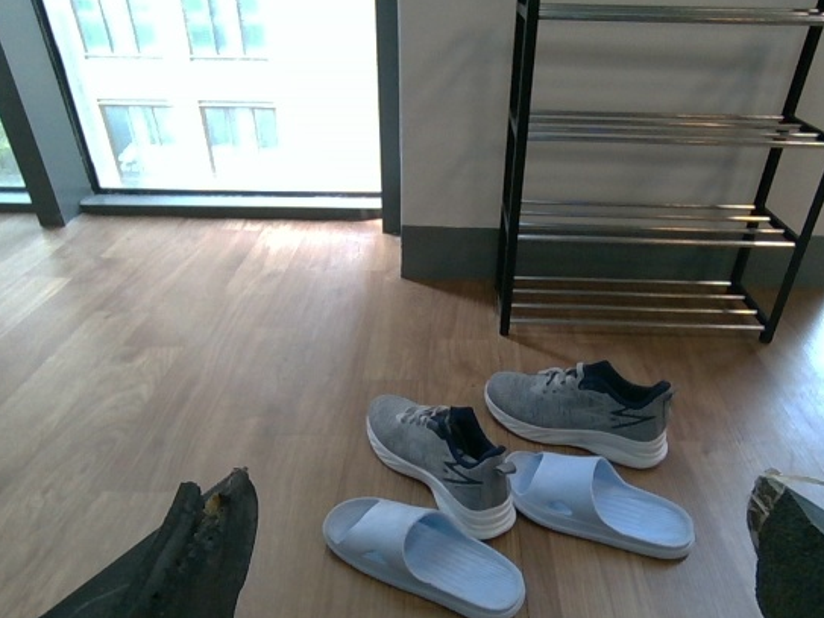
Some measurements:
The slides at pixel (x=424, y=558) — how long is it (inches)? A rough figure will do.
9 in
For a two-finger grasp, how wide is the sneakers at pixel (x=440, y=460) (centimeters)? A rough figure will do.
10 cm
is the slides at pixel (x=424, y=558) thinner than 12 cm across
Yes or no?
yes
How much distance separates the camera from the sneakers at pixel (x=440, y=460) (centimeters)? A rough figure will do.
73 cm
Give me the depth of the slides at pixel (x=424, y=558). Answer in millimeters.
647 mm
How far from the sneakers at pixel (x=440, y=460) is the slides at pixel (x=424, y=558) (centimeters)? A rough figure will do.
13 cm
